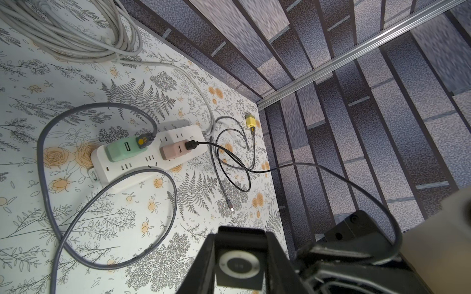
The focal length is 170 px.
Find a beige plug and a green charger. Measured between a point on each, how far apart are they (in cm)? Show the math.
Beige plug: at (174, 150), depth ~ 30.8 cm
Green charger: at (123, 148), depth ~ 23.8 cm
Difference in the image plane ~ 4.7 cm
Depth difference = 30.8 - 23.8 = 7.0 cm
Total distance = sqrt(difference in the image plane**2 + depth difference**2) = sqrt(4.7**2 + 7.0**2) = 8.4 cm
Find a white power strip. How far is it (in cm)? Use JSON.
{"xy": [108, 170], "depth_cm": 25.5}
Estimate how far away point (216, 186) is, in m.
0.466
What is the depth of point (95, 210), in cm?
25.2
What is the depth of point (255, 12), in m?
0.489
